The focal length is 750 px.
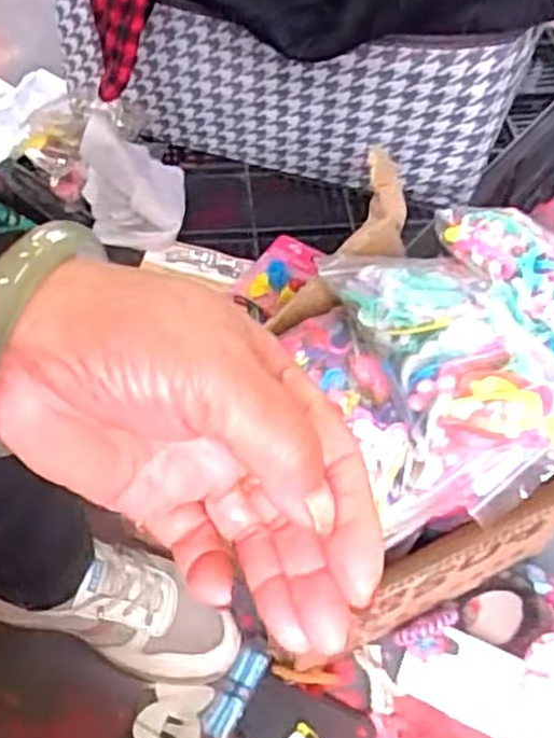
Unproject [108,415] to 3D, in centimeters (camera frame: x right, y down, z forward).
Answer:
(-4.7, 1.3, 20.1)

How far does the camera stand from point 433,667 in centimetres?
65.5

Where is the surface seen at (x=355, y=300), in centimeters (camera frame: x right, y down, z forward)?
(4.7, -4.4, 47.5)

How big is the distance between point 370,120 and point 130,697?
51.9 centimetres

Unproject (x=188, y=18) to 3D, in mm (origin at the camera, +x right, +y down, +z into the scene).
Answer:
(-70, -275, 567)

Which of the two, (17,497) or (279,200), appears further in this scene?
(279,200)

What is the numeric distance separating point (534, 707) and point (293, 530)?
1.632ft

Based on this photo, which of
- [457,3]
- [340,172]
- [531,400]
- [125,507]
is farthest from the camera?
[340,172]

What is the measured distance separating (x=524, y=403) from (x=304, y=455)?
25.1cm

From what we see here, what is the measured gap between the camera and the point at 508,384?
0.427m

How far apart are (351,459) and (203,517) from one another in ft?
0.182

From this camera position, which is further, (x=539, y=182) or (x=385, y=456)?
(x=539, y=182)

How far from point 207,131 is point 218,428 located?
0.550 m

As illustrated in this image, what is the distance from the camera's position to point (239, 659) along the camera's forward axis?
2.097 ft

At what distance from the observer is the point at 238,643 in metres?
0.638

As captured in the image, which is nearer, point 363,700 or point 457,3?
point 457,3

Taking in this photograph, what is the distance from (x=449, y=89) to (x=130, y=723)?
0.561 meters

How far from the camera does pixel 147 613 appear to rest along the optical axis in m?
0.603

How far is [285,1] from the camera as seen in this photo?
50.6cm

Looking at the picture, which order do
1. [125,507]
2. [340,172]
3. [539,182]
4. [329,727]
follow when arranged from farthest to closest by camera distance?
[539,182], [340,172], [329,727], [125,507]

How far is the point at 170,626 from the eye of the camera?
0.614m

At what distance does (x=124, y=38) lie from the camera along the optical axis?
0.538m

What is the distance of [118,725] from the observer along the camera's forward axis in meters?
0.620
